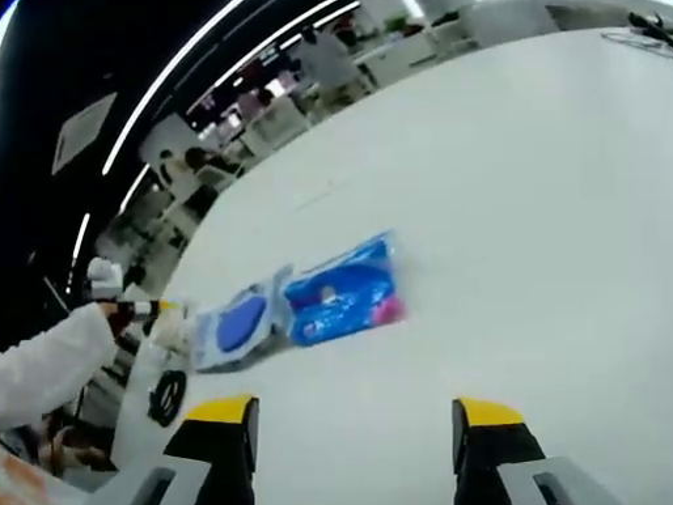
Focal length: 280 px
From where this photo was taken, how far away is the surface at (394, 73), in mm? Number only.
2525
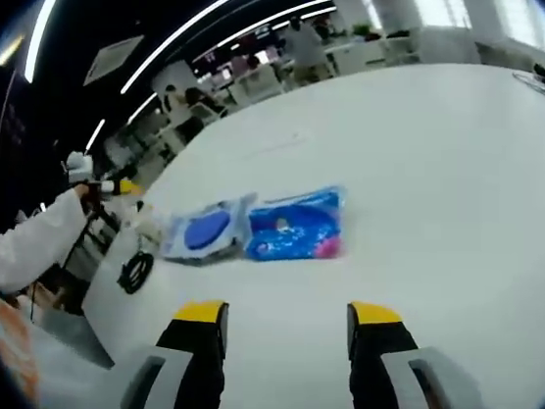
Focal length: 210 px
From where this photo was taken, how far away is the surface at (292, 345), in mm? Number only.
169
